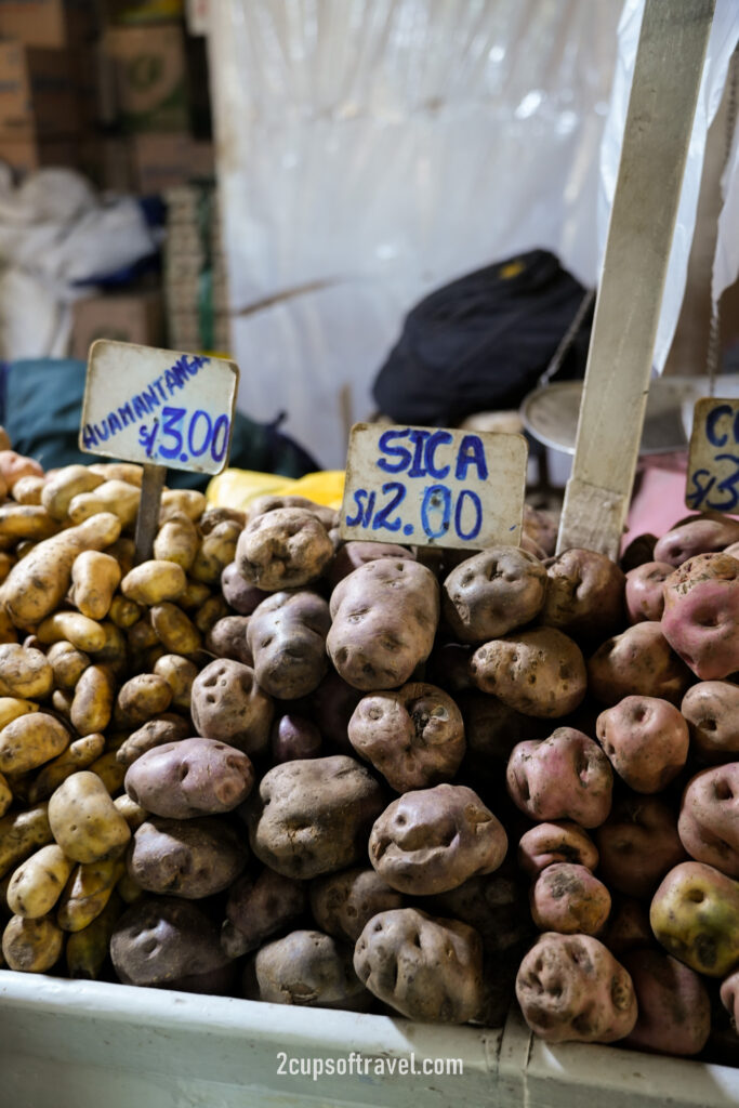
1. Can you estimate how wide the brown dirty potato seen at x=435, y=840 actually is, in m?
~0.070 m.
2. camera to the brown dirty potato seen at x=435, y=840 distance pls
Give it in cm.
~84.7 cm.
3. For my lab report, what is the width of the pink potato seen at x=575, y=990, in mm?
~71 mm.
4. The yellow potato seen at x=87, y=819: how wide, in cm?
~4.9 cm.
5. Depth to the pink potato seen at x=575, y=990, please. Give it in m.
~0.801 m.
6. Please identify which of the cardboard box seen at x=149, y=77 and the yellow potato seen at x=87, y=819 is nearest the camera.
The yellow potato.
